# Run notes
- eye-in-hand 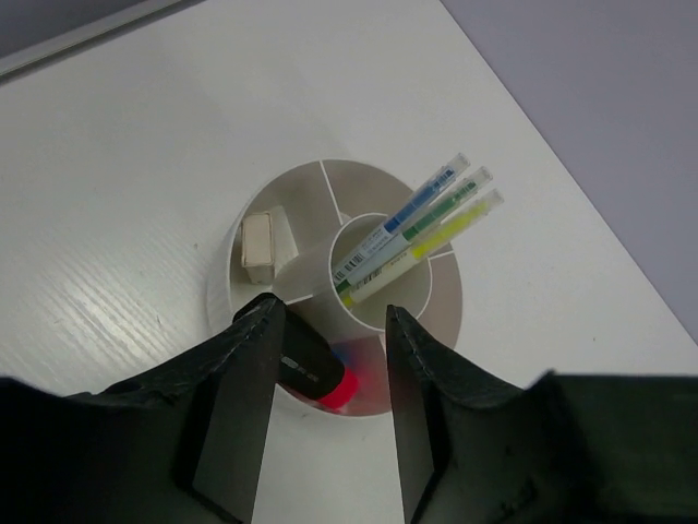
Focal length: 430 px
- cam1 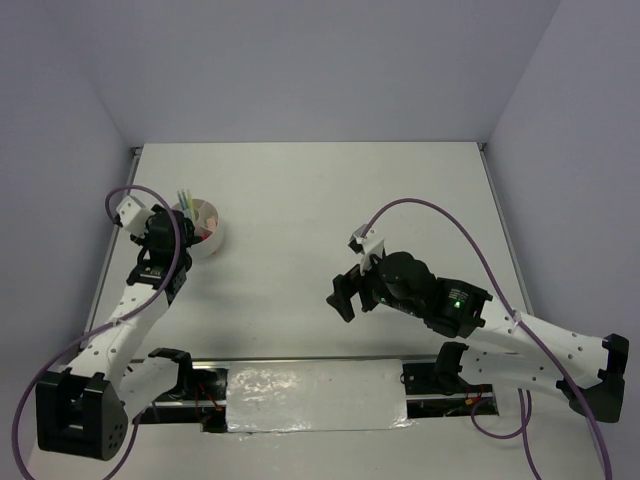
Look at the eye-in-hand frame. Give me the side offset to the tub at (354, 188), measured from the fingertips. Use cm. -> It's 0.9 cm right.
